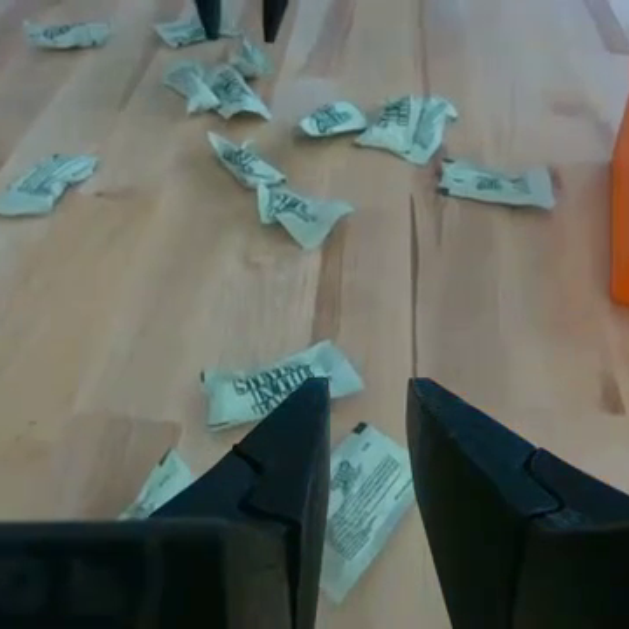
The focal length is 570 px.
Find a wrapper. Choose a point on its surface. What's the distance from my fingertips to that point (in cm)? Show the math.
Where the fingertips would meet: at (382, 409), depth ≈ 10.9 cm
Wrapper: at (366, 498), depth ≈ 19.8 cm
Forward = object depth - fingertip depth = 19.8 - 10.9 = 8.9 cm
Right of the fingertips ≈ 0.3 cm
Down from the fingertips ≈ 4.7 cm
Distance = sqrt(forward^2 + right^2 + down^2) = sqrt(8.9^2 + 0.3^2 + 4.7^2) = 10.1 cm
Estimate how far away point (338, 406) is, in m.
0.224
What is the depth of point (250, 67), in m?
0.380
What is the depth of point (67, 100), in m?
0.345
